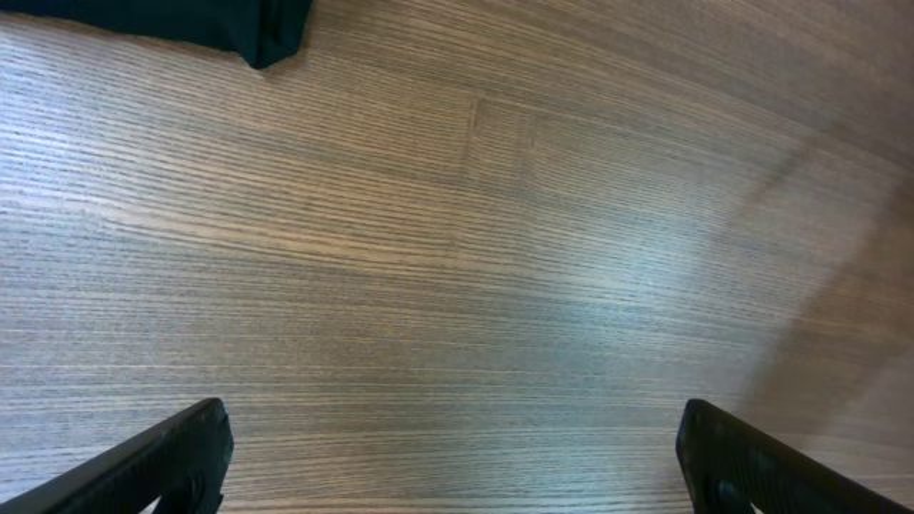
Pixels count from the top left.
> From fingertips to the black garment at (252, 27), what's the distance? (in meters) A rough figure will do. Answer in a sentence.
Measured from the fingertips, the black garment at (252, 27) is 0.18m away.
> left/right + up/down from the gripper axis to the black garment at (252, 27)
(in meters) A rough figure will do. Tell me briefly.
You'd move 0.08m to the left and 0.07m up.
